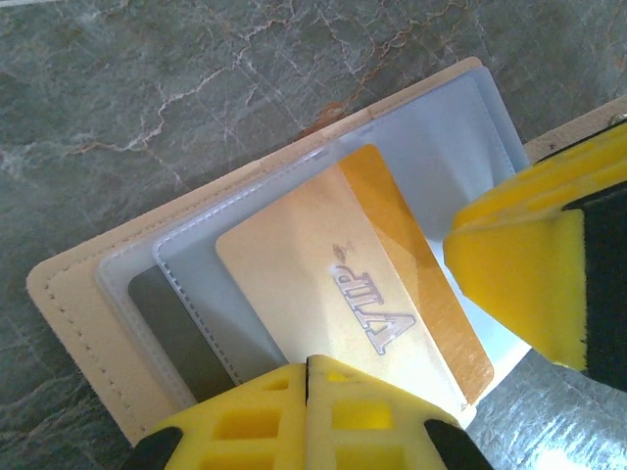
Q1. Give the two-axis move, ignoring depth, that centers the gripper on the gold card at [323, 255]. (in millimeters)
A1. Right: 3 mm; up: 22 mm.

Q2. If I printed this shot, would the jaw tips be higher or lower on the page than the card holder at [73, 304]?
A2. Lower.

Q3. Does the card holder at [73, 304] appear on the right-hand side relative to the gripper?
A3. No.

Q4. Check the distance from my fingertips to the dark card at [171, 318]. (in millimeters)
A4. Approximately 37 mm.

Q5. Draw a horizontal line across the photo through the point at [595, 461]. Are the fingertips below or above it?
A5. Above.

